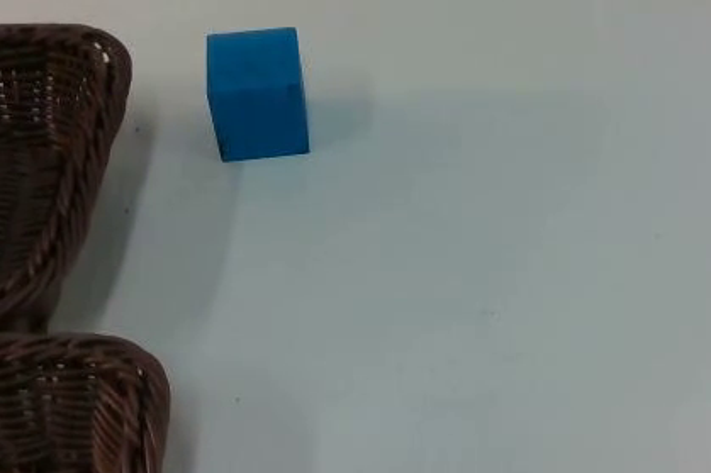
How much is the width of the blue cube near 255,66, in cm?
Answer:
The blue cube near 255,66: about 4.8 cm.
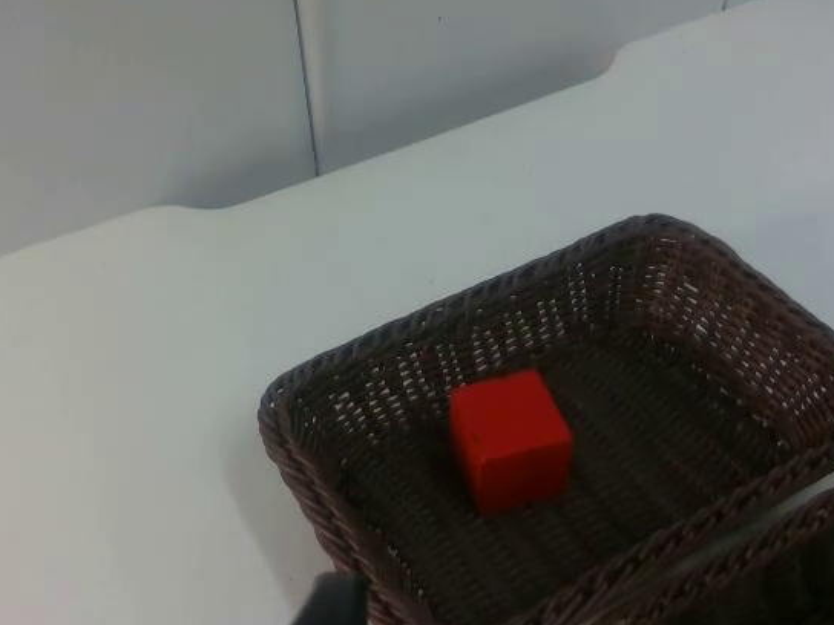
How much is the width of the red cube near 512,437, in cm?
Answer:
The red cube near 512,437: about 5.6 cm.
